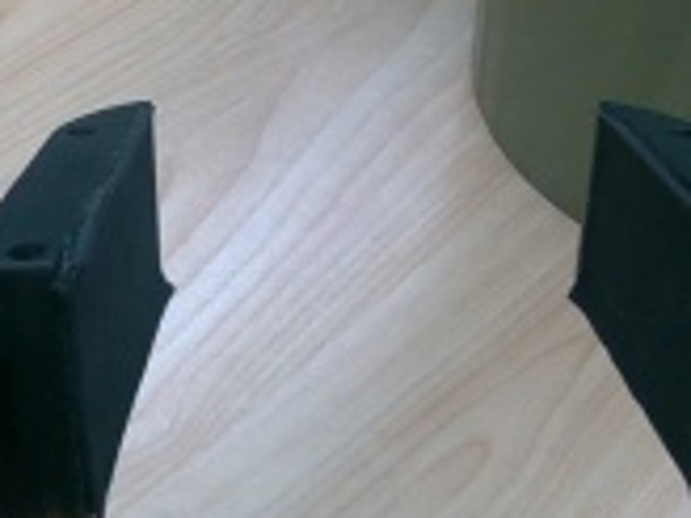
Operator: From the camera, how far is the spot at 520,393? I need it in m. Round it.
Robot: ~0.25 m.
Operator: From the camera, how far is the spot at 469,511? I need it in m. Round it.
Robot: ~0.23 m.
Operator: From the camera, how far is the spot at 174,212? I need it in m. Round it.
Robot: ~0.28 m.
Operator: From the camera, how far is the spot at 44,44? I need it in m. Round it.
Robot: ~0.32 m.
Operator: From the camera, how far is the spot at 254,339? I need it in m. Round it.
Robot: ~0.26 m.
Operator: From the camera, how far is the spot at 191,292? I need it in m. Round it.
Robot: ~0.26 m.
